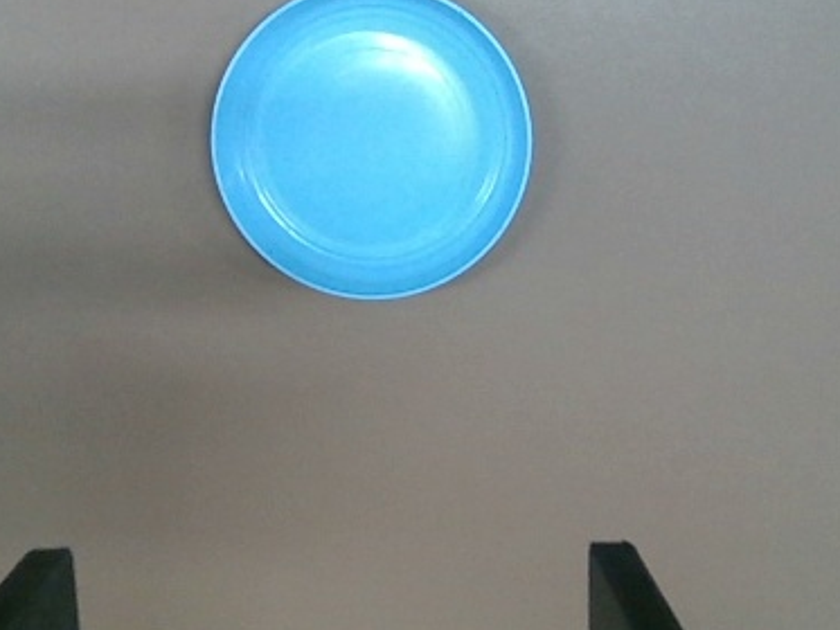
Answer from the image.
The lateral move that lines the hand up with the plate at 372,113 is 3 millimeters right.
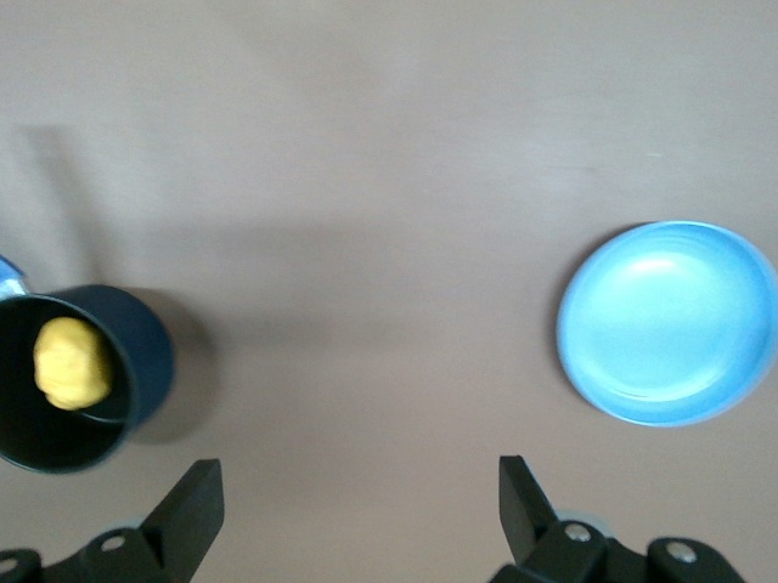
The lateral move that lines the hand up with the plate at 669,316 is 276 millimeters right.
